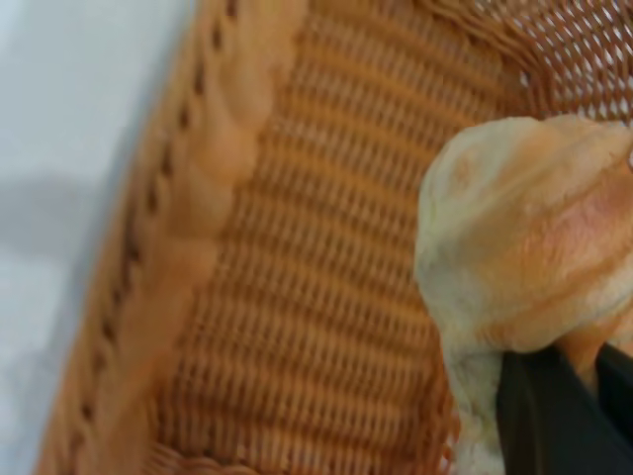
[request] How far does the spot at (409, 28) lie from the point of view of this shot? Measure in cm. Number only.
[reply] 29.1
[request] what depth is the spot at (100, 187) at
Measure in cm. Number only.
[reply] 25.9
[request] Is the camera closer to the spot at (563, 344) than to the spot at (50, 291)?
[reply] Yes
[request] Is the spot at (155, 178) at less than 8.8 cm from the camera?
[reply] No
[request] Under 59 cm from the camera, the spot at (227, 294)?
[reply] Yes
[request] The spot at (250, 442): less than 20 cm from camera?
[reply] No
